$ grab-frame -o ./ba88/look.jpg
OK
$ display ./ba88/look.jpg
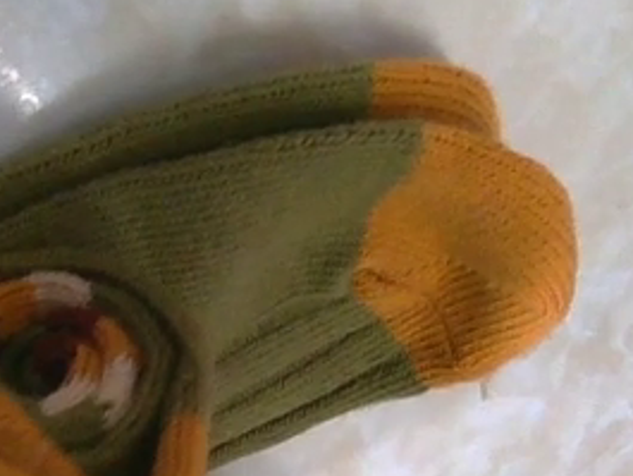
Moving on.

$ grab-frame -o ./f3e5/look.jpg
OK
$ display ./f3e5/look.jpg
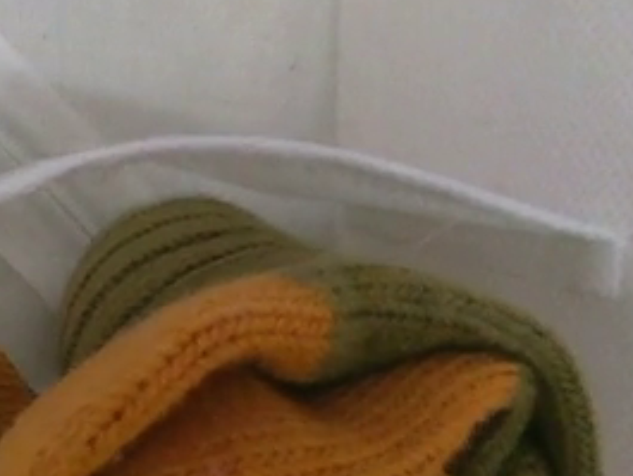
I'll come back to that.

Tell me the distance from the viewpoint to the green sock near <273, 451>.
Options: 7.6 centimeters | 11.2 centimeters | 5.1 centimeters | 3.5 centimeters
7.6 centimeters
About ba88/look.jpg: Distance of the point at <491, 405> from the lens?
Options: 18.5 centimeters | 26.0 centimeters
26.0 centimeters
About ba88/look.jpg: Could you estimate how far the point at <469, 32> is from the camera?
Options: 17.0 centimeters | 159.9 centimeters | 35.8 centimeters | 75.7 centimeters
17.0 centimeters
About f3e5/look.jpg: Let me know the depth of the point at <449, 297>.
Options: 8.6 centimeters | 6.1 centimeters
8.6 centimeters
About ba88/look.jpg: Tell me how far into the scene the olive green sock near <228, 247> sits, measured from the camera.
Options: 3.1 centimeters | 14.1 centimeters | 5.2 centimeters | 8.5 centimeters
14.1 centimeters
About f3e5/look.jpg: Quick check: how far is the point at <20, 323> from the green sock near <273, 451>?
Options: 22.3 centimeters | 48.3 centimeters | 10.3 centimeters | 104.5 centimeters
10.3 centimeters
